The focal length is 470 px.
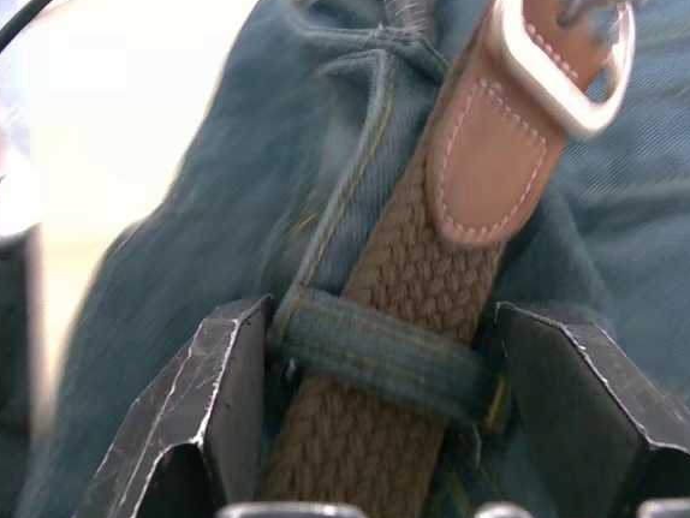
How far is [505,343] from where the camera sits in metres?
0.09

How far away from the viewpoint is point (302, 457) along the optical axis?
0.08 m

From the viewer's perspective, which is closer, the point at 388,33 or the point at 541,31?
the point at 541,31

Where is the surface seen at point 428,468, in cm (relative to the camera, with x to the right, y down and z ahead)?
(1.6, 3.9, 8.8)

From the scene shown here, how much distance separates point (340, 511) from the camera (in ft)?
0.18

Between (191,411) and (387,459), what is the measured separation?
4.0cm

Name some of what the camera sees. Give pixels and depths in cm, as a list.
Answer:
- silvery rectangular metal buckle (542,67): 9.1 cm
- woven brown braided belt (387,417): 8.6 cm

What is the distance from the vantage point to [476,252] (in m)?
0.09

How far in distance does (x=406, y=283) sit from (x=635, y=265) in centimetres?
5.8

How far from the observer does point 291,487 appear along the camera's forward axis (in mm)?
82

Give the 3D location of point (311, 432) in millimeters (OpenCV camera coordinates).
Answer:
(-6, 31, 85)

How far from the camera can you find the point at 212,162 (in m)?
0.14

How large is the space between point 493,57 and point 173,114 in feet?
0.37

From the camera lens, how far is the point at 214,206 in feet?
0.42

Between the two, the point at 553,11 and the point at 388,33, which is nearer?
the point at 553,11

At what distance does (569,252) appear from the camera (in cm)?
10.7

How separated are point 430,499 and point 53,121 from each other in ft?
0.58

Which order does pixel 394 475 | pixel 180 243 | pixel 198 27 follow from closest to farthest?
pixel 394 475 < pixel 180 243 < pixel 198 27
